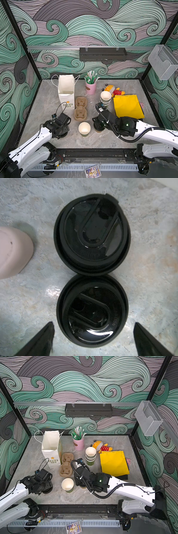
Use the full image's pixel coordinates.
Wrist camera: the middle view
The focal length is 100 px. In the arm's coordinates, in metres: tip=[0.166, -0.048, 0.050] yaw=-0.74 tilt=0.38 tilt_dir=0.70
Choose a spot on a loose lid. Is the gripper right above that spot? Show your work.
Loose lid: pixel (92, 313)
Going straight down, the gripper lands at: (91, 316)
Offset right in the image ~ 0.001 m
Offset up in the image ~ 0.001 m
Image right, in the arm's axes = (cos(yaw), sin(yaw)) = (cos(-0.74), sin(-0.74)) = (0.738, -0.674)
Image up, in the arm's axes = (-sin(yaw), cos(yaw)) = (0.674, 0.738)
Move = offset right * image right + offset up * image up = 0.001 * (0.738, -0.674) + 0.001 * (0.674, 0.738) = (0.001, 0.000) m
Goal = tip + move = (0.166, -0.048) + (0.001, 0.000) = (0.167, -0.048) m
Length of the move = sqrt(0.001**2 + 0.000**2) = 0.001 m
Lined up (within 0.02 m)? 0.001 < 0.02, so yes
